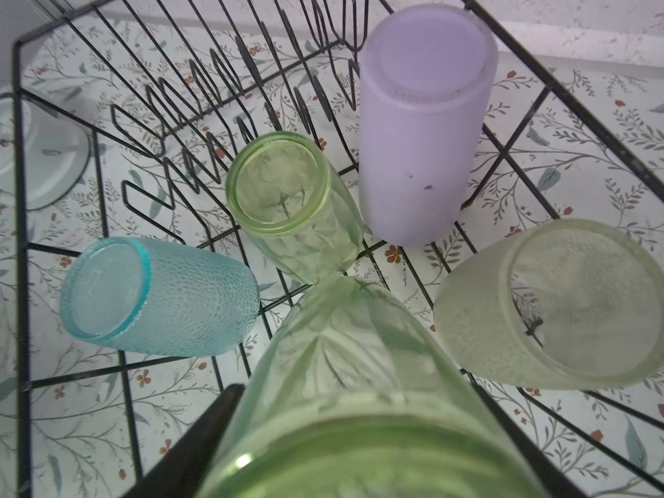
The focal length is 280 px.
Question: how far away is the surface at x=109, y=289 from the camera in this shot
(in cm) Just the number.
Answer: 15.9

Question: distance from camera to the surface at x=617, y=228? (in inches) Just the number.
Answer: 8.6

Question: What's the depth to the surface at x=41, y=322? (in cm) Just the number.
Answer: 31.8

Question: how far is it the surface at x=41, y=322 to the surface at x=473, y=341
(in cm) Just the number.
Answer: 41.5

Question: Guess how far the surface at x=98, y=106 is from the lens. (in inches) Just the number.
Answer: 15.8

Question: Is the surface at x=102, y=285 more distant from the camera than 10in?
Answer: no

